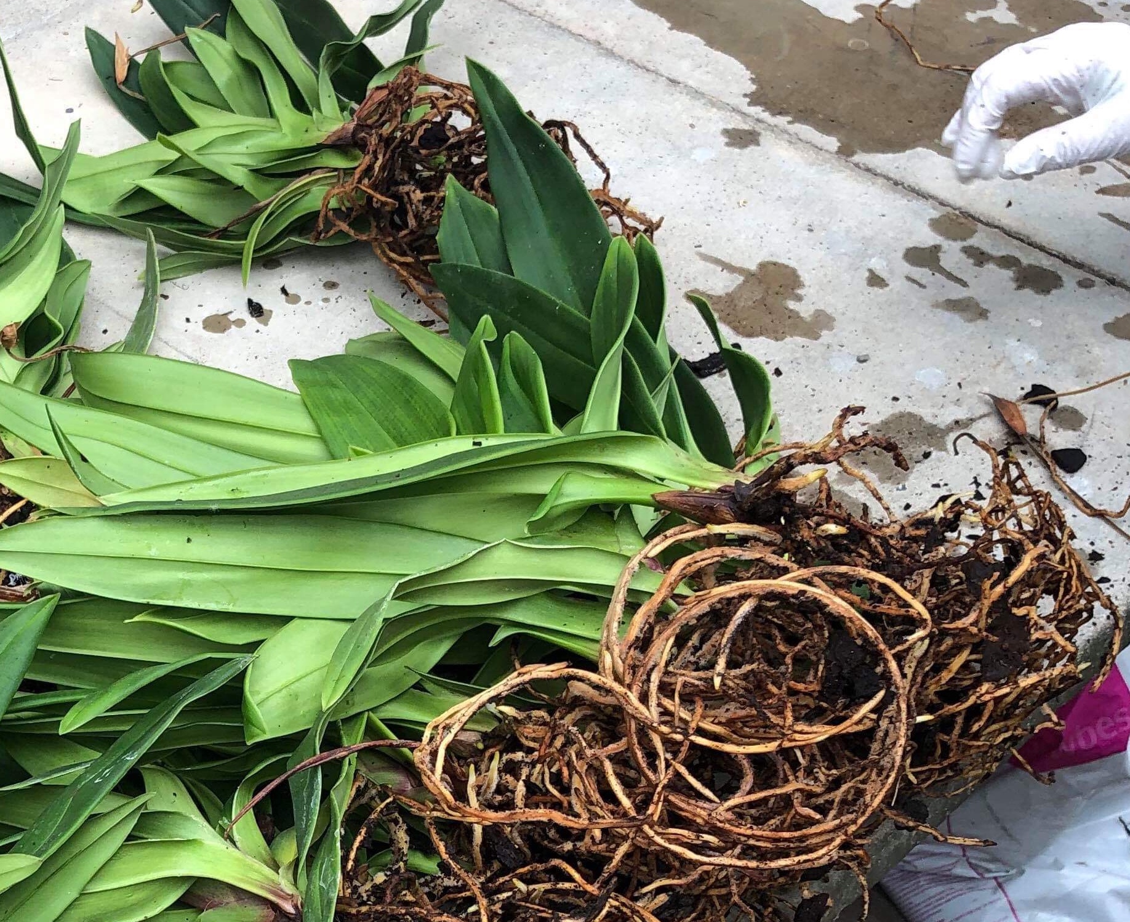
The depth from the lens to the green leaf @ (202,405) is 36.1 inches.
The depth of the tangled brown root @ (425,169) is 43.3 inches.
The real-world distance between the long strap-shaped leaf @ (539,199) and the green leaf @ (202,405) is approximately 9.4 inches.
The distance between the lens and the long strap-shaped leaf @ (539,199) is 37.8 inches.
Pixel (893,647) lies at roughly 30.7 inches from the camera.
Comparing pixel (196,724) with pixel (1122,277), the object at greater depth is pixel (1122,277).
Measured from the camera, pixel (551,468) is 32.3 inches away.
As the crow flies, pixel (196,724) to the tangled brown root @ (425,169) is 18.0 inches.
